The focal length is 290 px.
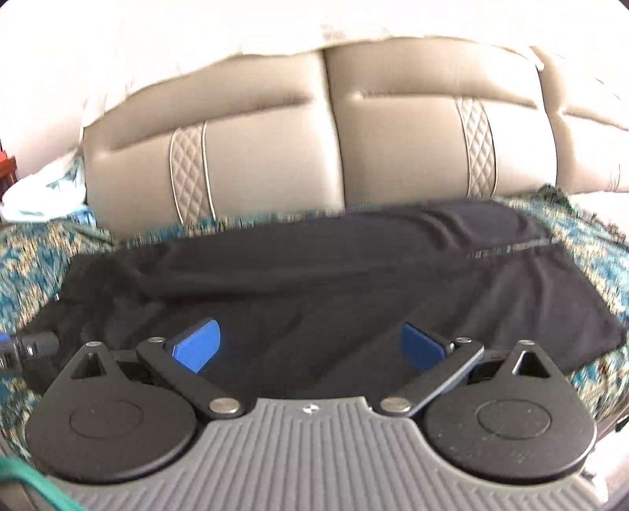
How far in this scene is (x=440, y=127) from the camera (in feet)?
1.807

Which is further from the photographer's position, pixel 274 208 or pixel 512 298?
pixel 274 208

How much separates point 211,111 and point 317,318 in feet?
1.732

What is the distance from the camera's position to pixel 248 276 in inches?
15.56

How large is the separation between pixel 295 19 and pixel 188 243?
1.867ft

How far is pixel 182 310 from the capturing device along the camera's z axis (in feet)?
1.168

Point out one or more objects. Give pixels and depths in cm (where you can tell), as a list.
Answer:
- pants (315, 275): 38.1 cm
- paisley cover (582, 244)

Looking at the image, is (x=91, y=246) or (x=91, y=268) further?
(x=91, y=246)

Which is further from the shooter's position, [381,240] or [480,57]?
[480,57]

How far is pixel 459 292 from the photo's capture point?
30.2 cm

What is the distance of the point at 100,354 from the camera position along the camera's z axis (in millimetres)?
71

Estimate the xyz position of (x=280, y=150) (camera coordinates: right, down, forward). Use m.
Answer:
(-0.058, -0.214, 0.585)

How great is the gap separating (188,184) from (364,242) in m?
0.398

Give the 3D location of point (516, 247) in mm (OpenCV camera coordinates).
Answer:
(304, -10, 359)

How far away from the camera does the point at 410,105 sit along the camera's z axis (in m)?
0.555

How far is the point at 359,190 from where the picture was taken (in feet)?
2.015

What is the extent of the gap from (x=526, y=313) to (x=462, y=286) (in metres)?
0.083

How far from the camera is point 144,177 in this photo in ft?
1.954
